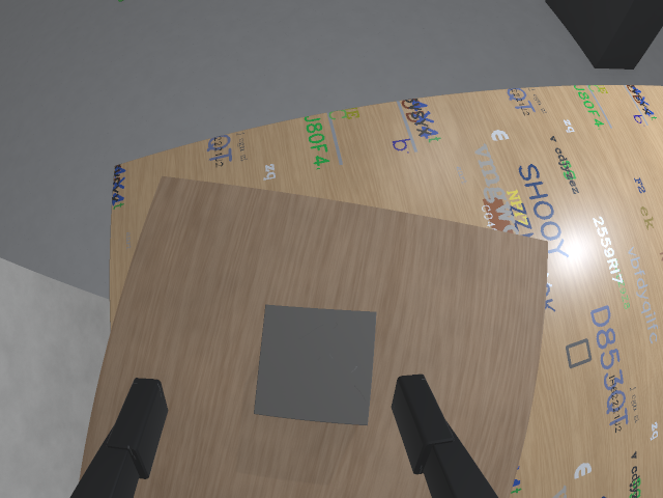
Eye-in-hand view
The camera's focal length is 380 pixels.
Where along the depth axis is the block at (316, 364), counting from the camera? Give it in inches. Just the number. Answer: 7.7
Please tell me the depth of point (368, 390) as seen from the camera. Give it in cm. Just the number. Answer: 19.0
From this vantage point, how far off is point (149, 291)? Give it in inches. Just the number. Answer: 10.9
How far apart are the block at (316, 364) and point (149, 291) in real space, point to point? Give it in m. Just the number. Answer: 0.160
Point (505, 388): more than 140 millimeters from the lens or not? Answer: yes
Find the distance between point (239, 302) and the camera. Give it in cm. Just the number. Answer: 27.0
